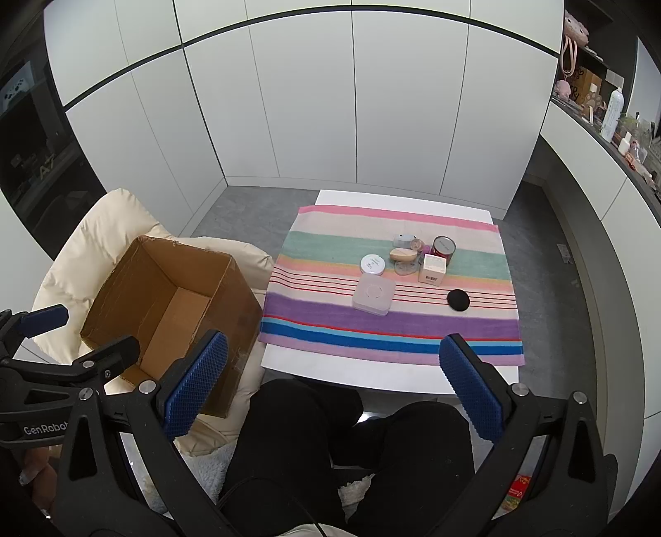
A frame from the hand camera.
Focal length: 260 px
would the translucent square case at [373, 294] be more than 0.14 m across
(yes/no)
no
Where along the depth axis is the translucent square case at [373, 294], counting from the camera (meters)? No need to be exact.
0.51
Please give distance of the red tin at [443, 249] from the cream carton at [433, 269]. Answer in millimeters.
61
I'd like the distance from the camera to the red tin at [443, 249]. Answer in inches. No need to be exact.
21
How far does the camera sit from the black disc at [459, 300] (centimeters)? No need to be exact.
51
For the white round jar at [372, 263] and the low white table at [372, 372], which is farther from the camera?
white round jar
